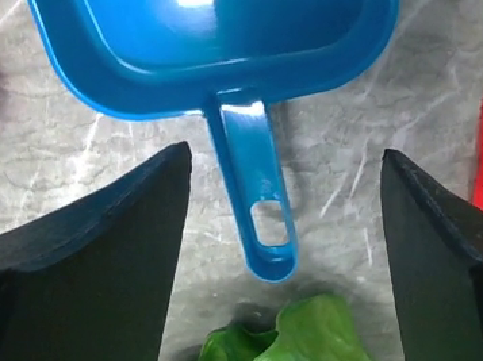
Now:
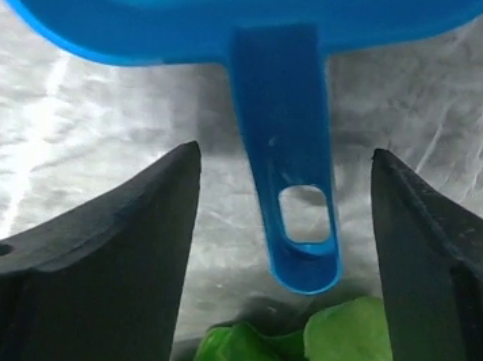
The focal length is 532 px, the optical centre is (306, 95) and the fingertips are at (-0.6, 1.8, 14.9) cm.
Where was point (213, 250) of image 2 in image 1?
[208, 264]
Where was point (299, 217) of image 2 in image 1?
[266, 226]
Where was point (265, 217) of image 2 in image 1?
[241, 227]
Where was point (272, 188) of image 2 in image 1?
[245, 205]
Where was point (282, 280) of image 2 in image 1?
[255, 274]
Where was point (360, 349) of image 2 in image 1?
[322, 329]
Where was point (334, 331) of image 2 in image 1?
[301, 317]
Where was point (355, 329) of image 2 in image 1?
[317, 315]
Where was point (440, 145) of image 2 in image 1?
[366, 168]
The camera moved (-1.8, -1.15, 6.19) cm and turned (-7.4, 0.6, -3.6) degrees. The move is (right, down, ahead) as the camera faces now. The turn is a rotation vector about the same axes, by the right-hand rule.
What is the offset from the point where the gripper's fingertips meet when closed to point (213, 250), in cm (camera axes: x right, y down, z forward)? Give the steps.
In image 1: (208, 264)
Lens distortion: small
With the camera's turn undone = (208, 264) rotated by (7.4, -0.6, 3.6) degrees = (197, 185)
Shift in y = 185 - 250 = -65 px
Pixels from centre = 185 - 95 = 90 px
Depth = (focal length * move down - pixels from centre * move ahead) / shift = (532 * (-1.15) - 90 * 6.19) / (-65) = (-611.8 - 557.1) / (-65) = -1168.9 / (-65) = 18.0 cm
Right of the camera = (x - centre x) * depth / focal length = (213 - 306) * 18.0 / 532 = -3.1 cm
Down from the camera = (y - centre y) * depth / focal length = (250 - 95) * 18.0 / 532 = 5.2 cm
From the fingertips = (right, down, depth) - fingertips = (-3.1, 5.2, 18.0) - (-0.6, 1.8, 14.9) = (-2.5, 3.4, 3.1) cm
Is that point where the fingertips would close? no
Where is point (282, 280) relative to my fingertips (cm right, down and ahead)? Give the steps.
In image 1: (255, 274)
Lens distortion: small
With the camera's turn undone = (255, 274) rotated by (7.4, -0.6, 3.6) degrees = (242, 197)
Shift in y = 197 - 280 = -83 px
Pixels from centre = 197 - 95 = 102 px
Depth = (focal length * move down - pixels from centre * move ahead) / shift = (532 * (-1.15) - 102 * 6.19) / (-83) = (-611.8 - 631.38) / (-83) = -1243.18 / (-83) = 15.0 cm
Right of the camera = (x - centre x) * depth / focal length = (282 - 306) * 15.0 / 532 = -0.7 cm
Down from the camera = (y - centre y) * depth / focal length = (280 - 95) * 15.0 / 532 = 5.2 cm
From the fingertips = (right, down, depth) - fingertips = (-0.7, 5.2, 15.0) - (-0.6, 1.8, 14.9) = (-0.1, 3.4, 0.1) cm
Is that point where the fingertips would close? no
